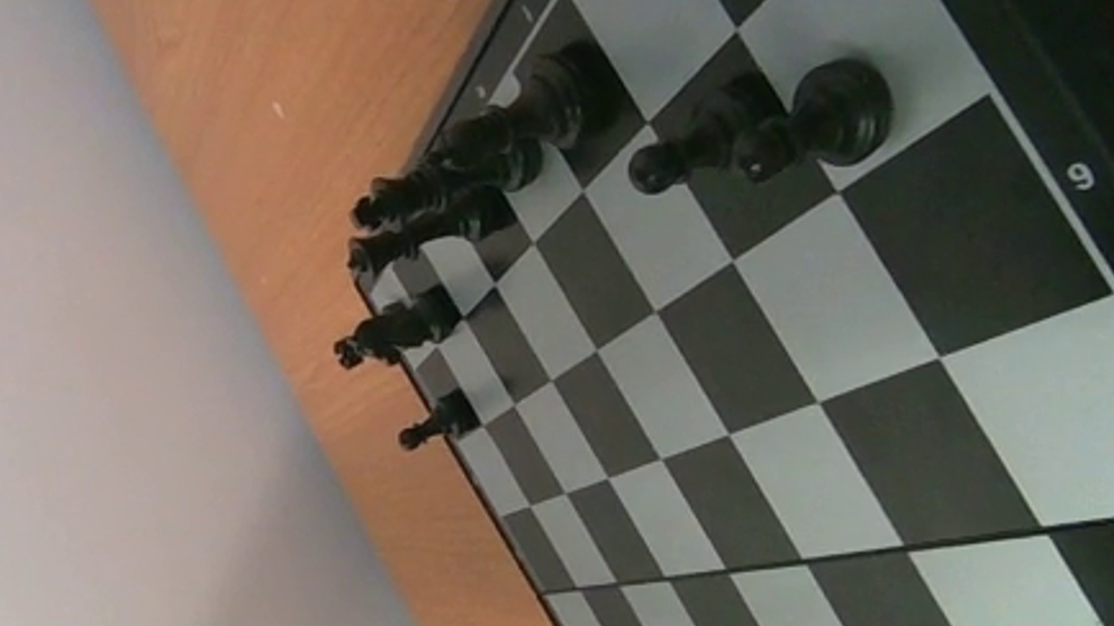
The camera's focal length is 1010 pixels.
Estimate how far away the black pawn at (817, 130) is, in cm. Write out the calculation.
Real size ≈ 1.2 cm
Opposite edges: (794, 105), (849, 163)
Apparent size = √((849 - 794)² + (163 - 105)²) = 80 px
Depth = focal length × real size / apparent size = 1010 × 1.2 / 80 = 15.2 cm
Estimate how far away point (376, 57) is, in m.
0.319
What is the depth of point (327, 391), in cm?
56.7
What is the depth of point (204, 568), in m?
0.669
